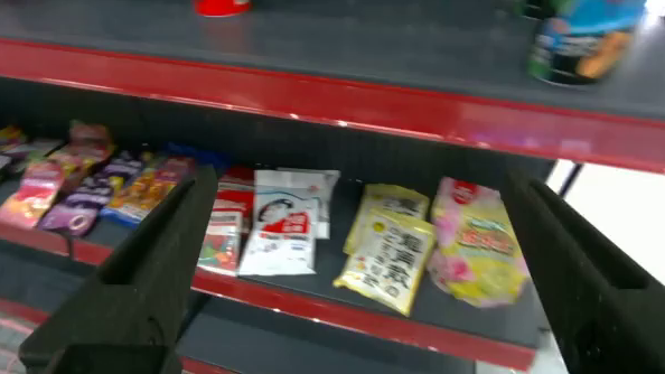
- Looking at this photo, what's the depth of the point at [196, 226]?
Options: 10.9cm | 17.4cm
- 10.9cm
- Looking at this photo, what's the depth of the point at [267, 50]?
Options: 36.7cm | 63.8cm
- 36.7cm
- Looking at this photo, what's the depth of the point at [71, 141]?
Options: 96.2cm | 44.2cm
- 96.2cm
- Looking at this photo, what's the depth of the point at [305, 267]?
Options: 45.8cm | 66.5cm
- 66.5cm
